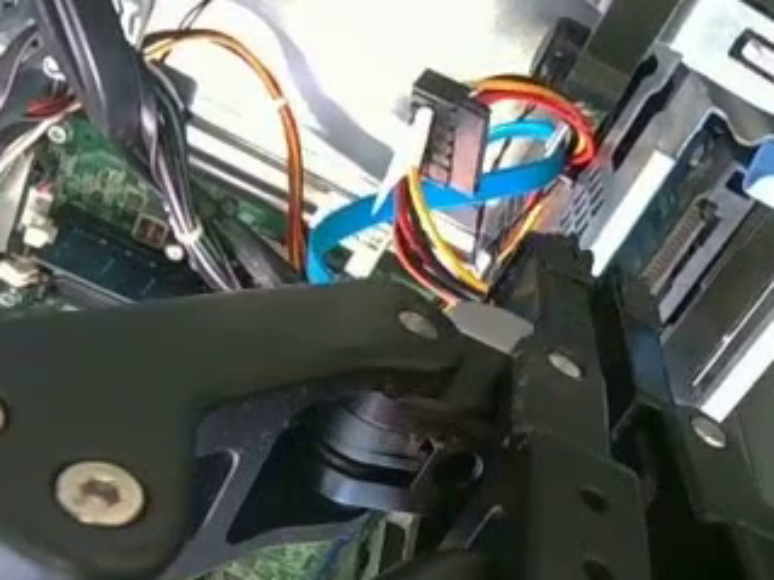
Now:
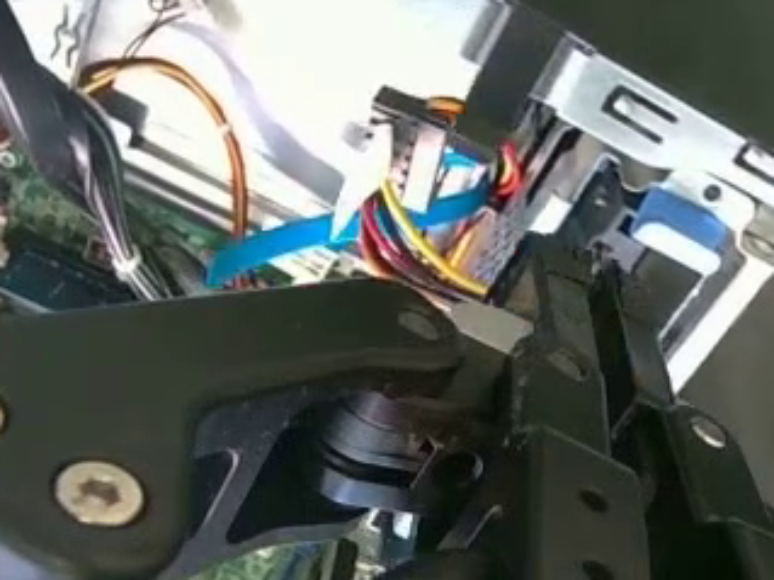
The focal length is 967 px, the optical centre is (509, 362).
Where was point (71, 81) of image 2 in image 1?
[136, 47]
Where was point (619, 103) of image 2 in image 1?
[747, 47]
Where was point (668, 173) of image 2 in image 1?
out of view
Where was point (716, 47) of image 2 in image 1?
out of view
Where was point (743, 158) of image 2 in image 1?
out of view
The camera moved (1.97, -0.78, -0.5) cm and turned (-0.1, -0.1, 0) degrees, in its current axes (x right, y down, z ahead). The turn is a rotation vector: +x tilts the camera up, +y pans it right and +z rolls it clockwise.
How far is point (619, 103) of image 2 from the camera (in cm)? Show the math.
In image 1: (747, 47)
Lens distortion: small
Without the rotation = (747, 47) rotated by (0.1, 0.1, 0) degrees = (749, 45)
Shift in x = 749 - 619 = 130 px
Pixels from centre = 749 - 509 = 240 px
Depth = (focal length * move right - pixels from centre * move ahead) / shift = (967 * 1.97 - 240 * (-0.5)) / 130 = (1904.99 - (-120)) / 130 = 2024.99 / 130 = 15.6 cm
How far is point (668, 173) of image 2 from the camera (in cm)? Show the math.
In image 1: out of view, so can't triangulate
Depth ~ 17.3 cm
